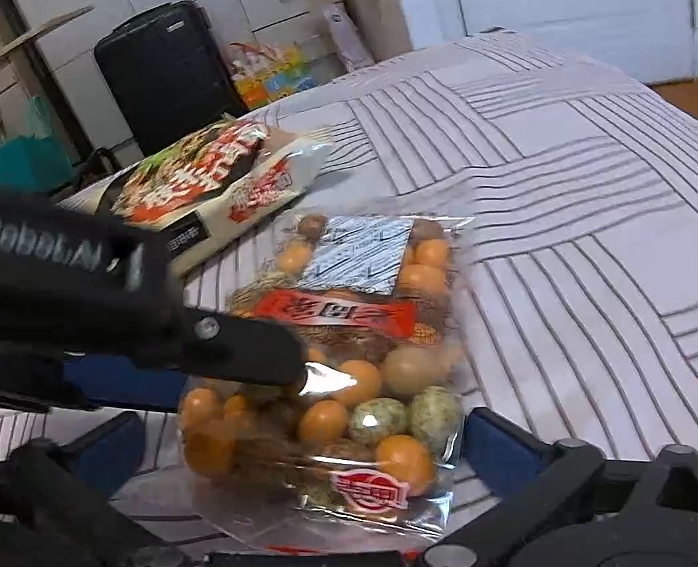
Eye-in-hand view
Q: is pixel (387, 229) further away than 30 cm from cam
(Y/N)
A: N
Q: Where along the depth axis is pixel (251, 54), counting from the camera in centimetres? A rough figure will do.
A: Around 160 cm.
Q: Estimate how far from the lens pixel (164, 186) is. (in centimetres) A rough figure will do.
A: Roughly 28 cm.
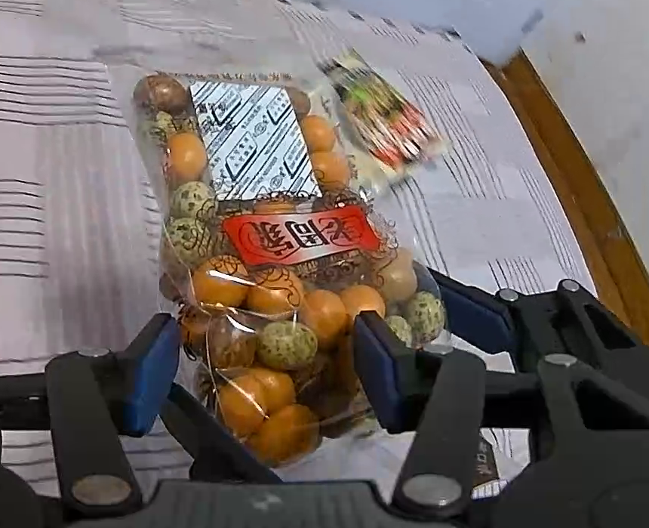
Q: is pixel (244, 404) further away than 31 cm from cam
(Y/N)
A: N
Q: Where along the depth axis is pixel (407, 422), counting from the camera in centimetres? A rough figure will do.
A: Around 11 cm.
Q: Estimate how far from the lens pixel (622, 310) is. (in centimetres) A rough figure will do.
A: Roughly 163 cm.
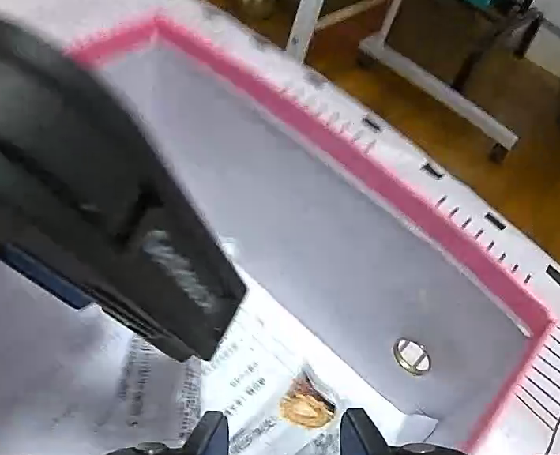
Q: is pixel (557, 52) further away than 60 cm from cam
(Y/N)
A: Y
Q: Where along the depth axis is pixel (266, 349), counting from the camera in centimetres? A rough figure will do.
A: Around 28 cm.
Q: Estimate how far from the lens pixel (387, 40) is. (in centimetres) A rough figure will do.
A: Roughly 123 cm.
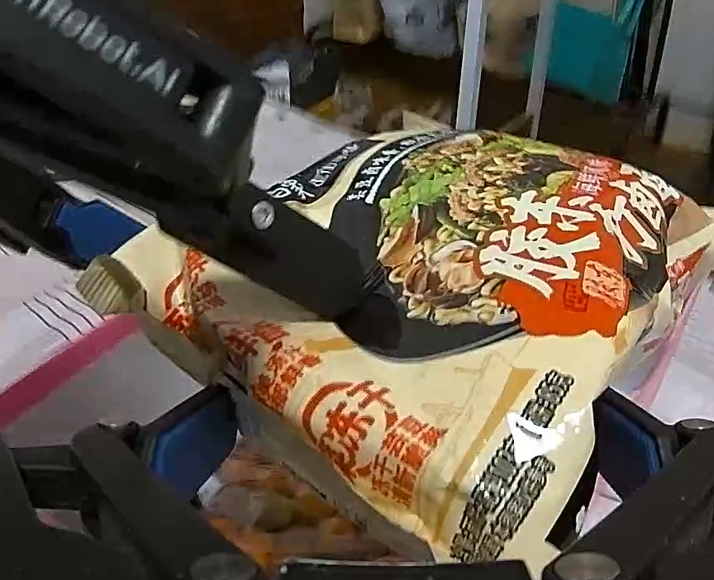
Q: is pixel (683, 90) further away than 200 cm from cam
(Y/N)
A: N
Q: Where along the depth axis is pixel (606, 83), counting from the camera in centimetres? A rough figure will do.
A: Around 135 cm.
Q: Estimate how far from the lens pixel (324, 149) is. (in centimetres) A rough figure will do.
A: Roughly 62 cm.
